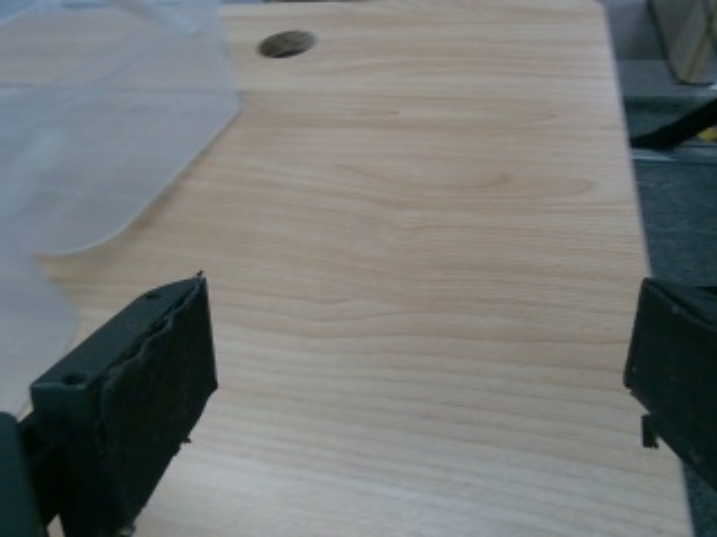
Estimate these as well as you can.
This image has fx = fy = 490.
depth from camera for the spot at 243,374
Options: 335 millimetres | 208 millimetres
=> 208 millimetres
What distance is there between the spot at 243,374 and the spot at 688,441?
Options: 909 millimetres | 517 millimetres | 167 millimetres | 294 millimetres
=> 167 millimetres
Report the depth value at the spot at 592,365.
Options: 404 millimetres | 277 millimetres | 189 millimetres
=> 189 millimetres
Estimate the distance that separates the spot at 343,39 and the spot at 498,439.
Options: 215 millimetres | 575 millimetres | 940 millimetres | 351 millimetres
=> 351 millimetres
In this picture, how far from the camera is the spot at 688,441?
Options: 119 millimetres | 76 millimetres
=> 76 millimetres
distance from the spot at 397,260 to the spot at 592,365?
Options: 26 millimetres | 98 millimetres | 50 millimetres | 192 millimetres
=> 98 millimetres
